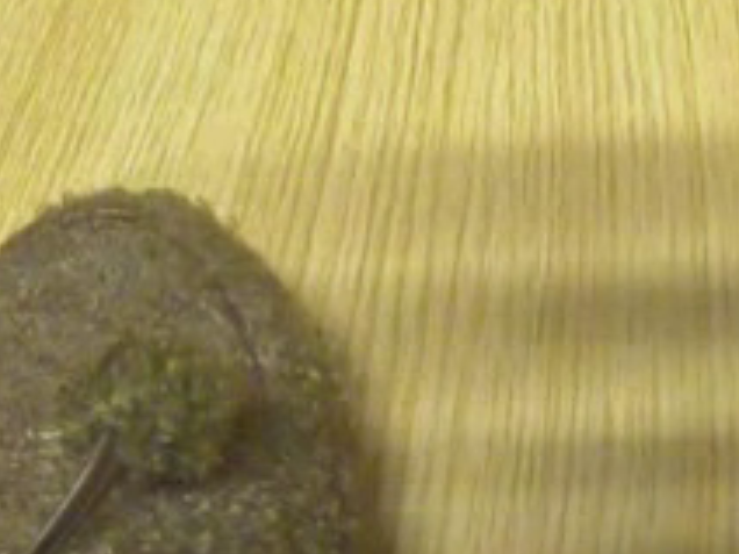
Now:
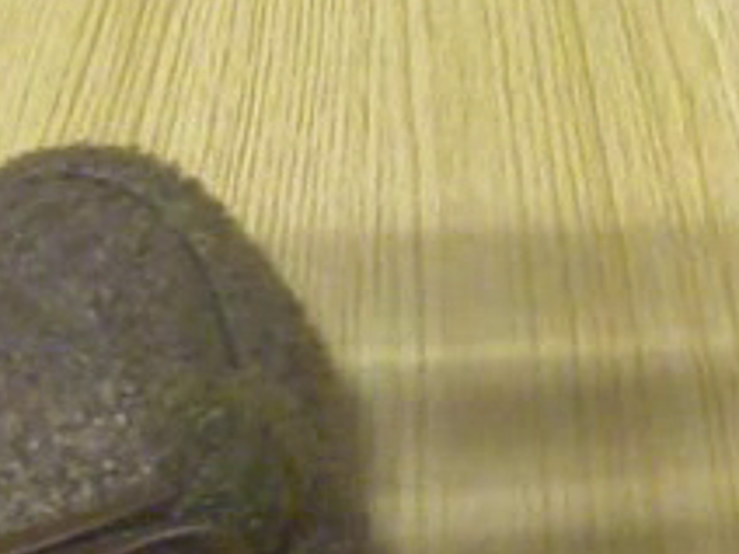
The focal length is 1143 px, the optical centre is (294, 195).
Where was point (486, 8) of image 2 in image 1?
out of view
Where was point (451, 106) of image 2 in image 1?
out of view
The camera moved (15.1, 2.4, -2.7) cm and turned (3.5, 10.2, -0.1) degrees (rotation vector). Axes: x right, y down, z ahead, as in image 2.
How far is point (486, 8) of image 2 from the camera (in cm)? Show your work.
In image 1: out of view, so can't triangulate
Estimated depth ≈ 28.9 cm
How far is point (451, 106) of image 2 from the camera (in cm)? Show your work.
In image 1: out of view, so can't triangulate
Estimated depth ≈ 26.7 cm
